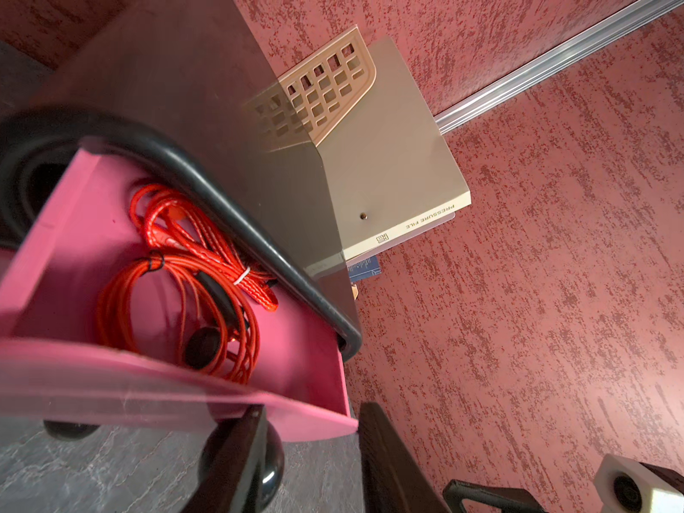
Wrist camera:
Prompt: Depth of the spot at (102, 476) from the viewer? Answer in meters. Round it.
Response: About 0.17m.

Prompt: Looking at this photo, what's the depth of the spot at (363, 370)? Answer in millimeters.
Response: About 698mm.

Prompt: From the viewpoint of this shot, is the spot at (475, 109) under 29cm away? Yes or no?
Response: No.

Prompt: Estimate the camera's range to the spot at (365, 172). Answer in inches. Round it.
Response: About 14in.

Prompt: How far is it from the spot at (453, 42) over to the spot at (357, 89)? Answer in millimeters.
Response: About 231mm.

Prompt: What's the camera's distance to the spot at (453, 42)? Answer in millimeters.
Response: About 476mm.

